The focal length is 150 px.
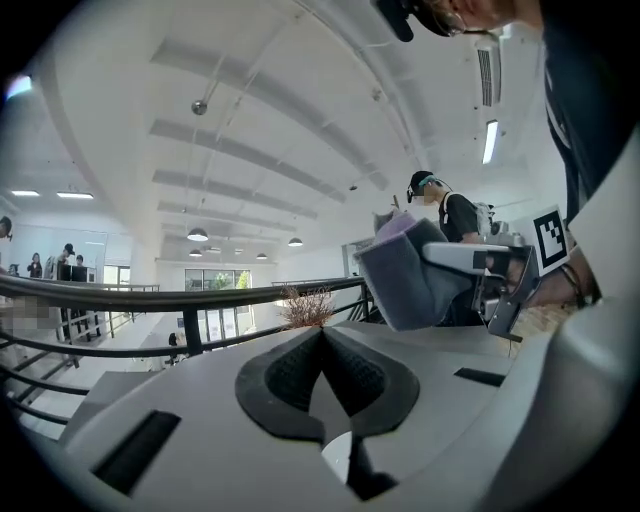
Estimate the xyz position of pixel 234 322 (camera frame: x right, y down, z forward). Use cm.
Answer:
(-394.6, 327.3, 615.7)

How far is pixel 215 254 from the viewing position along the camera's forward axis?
5763 millimetres

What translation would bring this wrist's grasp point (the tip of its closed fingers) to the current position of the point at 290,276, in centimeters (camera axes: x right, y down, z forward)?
(-134.0, 106.3, 677.8)

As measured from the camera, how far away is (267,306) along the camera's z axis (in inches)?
289.86

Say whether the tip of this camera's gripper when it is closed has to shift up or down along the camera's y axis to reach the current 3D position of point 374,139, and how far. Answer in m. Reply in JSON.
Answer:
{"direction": "up", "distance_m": 2.362}

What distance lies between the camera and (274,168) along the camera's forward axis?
10.758 ft

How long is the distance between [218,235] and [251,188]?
2770 millimetres

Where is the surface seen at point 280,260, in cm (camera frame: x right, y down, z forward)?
(-189.8, 39.5, 727.3)

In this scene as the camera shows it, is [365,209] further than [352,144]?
Yes

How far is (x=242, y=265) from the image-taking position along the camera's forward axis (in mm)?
6608

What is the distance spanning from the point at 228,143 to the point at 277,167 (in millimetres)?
1244

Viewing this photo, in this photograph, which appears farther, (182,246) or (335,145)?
(182,246)

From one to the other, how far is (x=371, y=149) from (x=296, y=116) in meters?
1.76

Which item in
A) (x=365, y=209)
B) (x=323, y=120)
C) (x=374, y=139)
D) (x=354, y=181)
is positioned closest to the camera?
(x=323, y=120)

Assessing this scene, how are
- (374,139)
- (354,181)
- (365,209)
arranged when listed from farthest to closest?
(365,209)
(354,181)
(374,139)

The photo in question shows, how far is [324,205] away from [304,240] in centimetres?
180.0

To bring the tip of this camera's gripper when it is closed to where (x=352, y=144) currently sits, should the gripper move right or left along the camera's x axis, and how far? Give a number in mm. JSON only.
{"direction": "right", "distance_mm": 688}

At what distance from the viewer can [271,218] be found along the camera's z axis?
584.8 cm

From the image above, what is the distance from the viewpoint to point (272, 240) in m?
7.17

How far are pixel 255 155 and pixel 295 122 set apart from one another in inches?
54.11

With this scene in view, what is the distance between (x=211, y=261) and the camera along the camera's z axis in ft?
18.52

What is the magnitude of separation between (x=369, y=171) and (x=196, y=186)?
4.61m

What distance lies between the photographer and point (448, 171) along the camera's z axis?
3.08 meters

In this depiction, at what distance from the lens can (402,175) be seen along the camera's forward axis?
12.239ft

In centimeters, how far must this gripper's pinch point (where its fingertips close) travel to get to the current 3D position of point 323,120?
314.1

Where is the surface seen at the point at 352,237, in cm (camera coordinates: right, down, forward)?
(114.0, -51.5, 510.3)

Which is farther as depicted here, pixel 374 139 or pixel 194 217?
pixel 194 217
